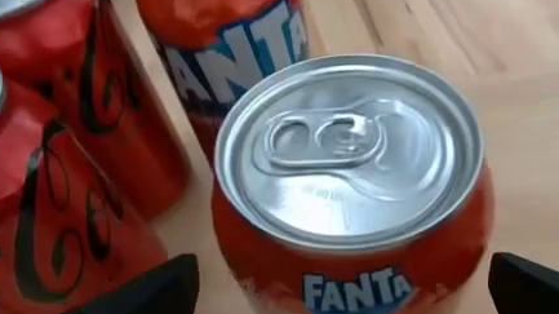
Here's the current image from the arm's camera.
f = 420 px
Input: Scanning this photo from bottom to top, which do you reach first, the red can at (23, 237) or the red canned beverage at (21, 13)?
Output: the red can
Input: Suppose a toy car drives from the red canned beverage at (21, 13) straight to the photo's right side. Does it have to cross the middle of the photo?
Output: yes
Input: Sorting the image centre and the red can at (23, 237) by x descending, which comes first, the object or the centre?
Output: the centre
